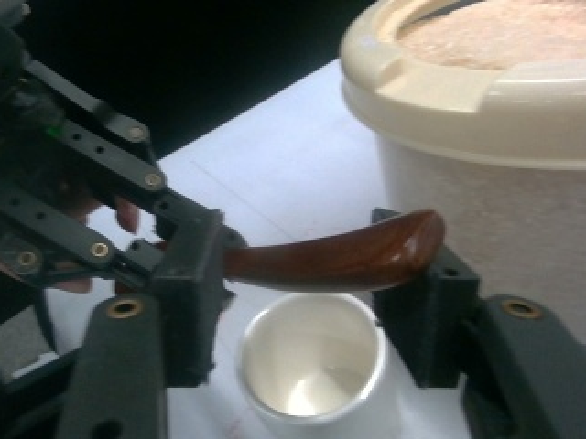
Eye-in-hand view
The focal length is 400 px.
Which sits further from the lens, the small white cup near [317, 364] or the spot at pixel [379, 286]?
the small white cup near [317, 364]
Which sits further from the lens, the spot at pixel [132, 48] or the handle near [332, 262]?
the spot at pixel [132, 48]
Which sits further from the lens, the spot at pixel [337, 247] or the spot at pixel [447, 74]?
the spot at pixel [447, 74]
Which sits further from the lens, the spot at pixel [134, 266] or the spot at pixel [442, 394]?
the spot at pixel [442, 394]
